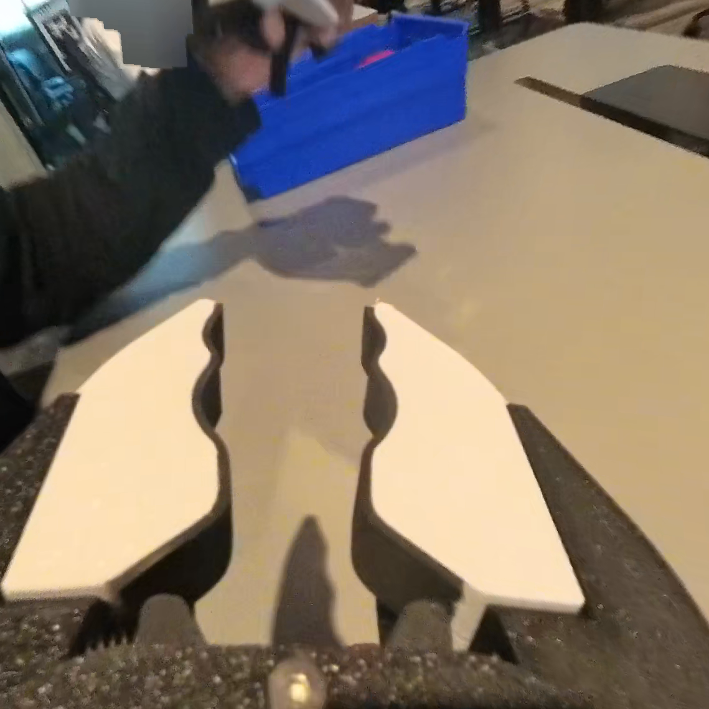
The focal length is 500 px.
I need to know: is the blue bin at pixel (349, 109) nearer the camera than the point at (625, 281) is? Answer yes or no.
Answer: No.
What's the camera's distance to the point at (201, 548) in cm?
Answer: 7.0 cm.
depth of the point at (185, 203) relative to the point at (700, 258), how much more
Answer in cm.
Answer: 6.5 cm.
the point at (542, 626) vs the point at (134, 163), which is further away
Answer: The point at (134, 163).
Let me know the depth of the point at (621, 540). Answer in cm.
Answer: 7.3 cm.
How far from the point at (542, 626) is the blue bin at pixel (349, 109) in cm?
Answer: 59.5 cm.
